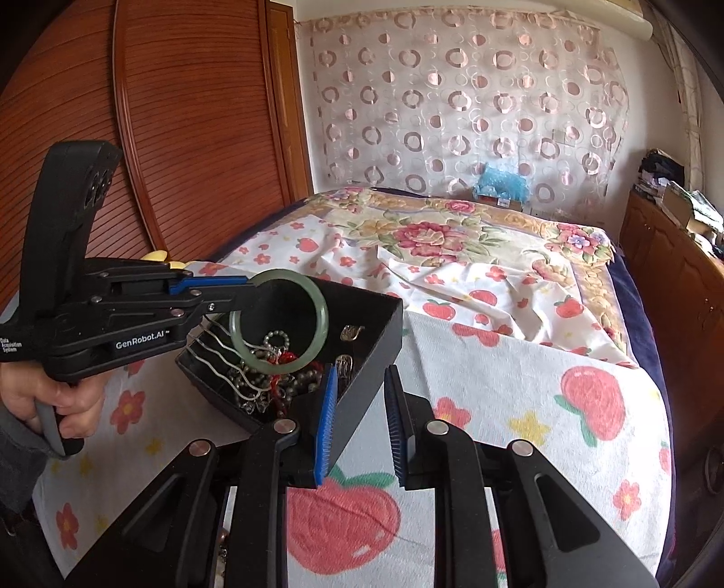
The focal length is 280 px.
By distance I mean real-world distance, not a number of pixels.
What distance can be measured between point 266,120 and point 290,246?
2.157 feet

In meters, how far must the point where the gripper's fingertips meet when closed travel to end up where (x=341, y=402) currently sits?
0.025

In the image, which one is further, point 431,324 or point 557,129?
point 557,129

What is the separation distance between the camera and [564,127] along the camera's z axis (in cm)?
112.5

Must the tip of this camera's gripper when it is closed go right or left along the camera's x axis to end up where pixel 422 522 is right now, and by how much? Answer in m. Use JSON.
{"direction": "right", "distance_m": 0.036}

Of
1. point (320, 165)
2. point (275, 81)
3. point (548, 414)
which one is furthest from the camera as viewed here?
point (320, 165)

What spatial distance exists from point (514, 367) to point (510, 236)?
3.015 feet

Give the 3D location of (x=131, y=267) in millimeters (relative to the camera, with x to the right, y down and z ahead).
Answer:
(-154, -25, 140)

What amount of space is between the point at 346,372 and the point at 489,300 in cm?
62.2

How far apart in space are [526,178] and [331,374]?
6.481 ft

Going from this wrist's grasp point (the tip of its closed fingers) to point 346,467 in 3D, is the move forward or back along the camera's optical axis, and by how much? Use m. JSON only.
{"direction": "forward", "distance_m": 0.033}

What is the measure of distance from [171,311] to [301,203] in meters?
1.226

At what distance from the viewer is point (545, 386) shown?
0.187 meters

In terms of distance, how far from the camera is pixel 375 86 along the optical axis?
150.6cm

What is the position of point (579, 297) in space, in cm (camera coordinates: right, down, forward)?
(66.6, -2.3, 65.9)

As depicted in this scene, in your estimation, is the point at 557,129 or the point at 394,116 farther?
the point at 394,116

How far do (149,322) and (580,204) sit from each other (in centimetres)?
211.2

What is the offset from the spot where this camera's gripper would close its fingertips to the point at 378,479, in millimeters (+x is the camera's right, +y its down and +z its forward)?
(10, 75, 24)

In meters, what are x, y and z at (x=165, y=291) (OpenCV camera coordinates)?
(-0.131, -0.009, 0.155)

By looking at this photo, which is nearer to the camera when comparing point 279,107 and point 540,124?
point 279,107

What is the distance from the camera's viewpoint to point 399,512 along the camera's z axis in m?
0.134

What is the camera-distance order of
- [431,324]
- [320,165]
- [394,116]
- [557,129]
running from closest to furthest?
[431,324] < [557,129] < [394,116] < [320,165]

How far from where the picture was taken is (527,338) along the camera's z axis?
52.7 centimetres

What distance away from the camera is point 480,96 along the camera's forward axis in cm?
128.3

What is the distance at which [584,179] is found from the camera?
123.3cm

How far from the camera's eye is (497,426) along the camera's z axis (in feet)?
0.558

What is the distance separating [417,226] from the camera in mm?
1064
